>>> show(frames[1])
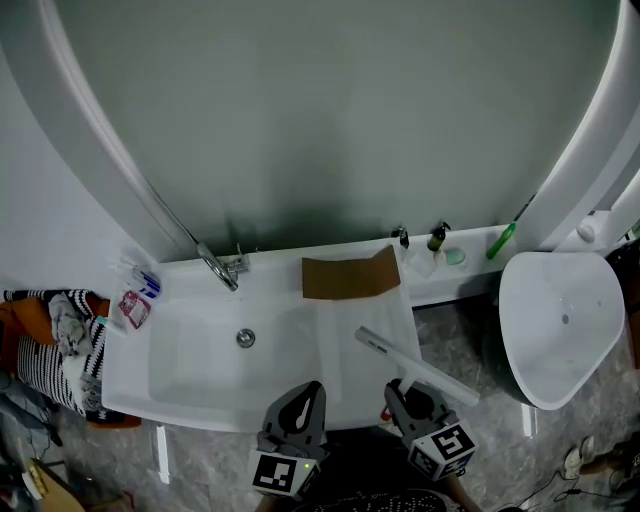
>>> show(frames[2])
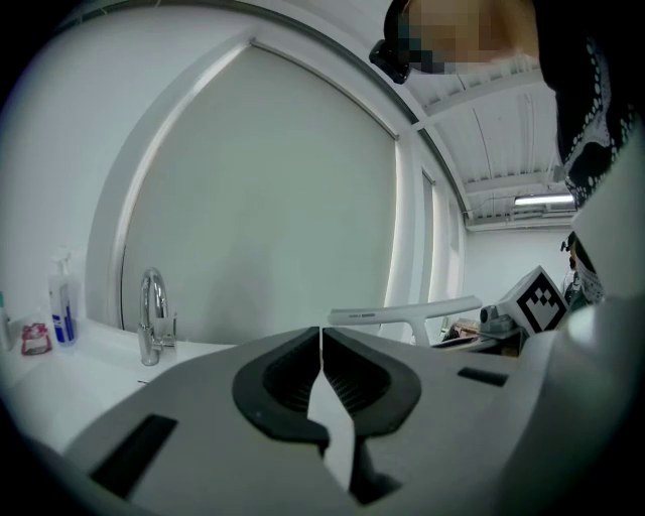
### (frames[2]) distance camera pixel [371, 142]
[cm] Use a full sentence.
Pixel [371, 142] appears at a camera distance of 108.7 cm.

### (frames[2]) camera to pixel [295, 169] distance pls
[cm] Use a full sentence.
From the lens, pixel [295, 169] is about 73.0 cm away.

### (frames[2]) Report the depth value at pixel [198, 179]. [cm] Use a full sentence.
Pixel [198, 179] lies at roughly 49.2 cm from the camera.

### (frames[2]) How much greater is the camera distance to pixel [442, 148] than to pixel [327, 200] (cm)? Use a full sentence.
Pixel [442, 148] is more remote from the camera than pixel [327, 200] by 54.3 cm.

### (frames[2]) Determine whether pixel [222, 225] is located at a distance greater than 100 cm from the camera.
No.

